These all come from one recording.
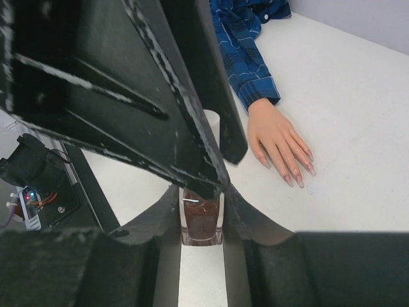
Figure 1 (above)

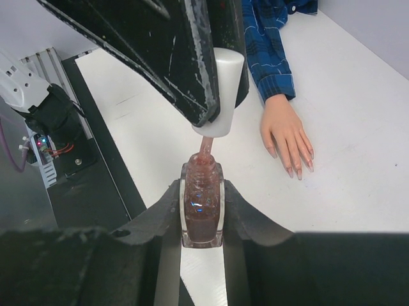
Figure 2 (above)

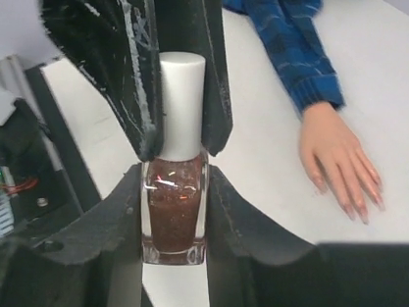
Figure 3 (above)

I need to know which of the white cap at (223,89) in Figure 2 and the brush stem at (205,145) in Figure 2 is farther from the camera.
the brush stem
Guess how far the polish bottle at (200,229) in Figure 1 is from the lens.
I'd say 4.6 inches.
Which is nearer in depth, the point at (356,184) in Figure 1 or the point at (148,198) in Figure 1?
The point at (356,184) in Figure 1 is closer.
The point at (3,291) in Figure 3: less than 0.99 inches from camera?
no
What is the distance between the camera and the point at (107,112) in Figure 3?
27.4 inches, roughly.
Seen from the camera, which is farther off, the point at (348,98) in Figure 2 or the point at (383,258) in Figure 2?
The point at (348,98) in Figure 2 lies farther out.
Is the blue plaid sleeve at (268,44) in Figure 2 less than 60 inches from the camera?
yes
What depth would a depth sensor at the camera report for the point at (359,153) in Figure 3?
It's roughly 22.8 inches from the lens.
